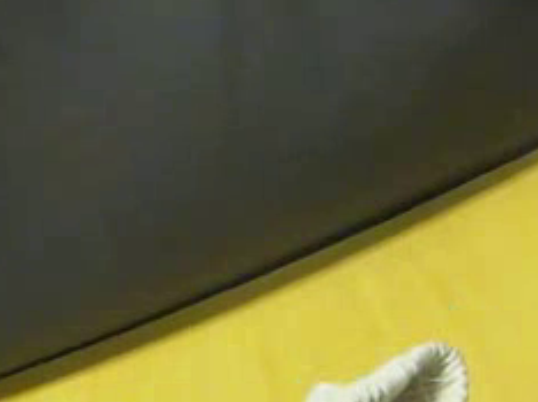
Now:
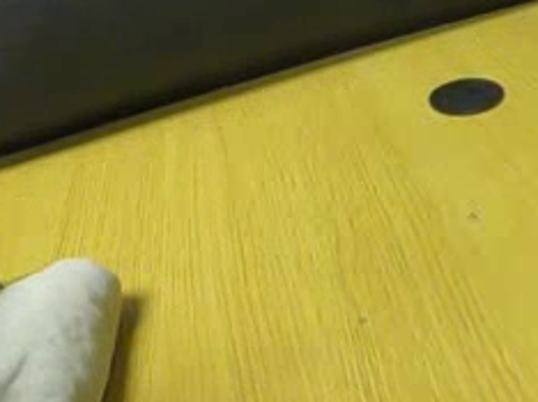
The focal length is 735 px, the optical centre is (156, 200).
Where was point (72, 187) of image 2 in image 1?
[265, 353]
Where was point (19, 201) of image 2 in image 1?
[203, 375]
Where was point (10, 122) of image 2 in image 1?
[170, 285]
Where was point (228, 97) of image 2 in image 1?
[424, 223]
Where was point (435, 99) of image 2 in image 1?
out of view
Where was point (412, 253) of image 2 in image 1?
out of view
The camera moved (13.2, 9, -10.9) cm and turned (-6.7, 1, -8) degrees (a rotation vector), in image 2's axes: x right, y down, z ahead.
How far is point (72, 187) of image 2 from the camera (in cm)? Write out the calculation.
In image 1: (265, 353)
Lens distortion: too large to triangulate
Depth: about 61.1 cm
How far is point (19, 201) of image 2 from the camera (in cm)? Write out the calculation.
In image 1: (203, 375)
Lens distortion: too large to triangulate
Depth: about 62.1 cm
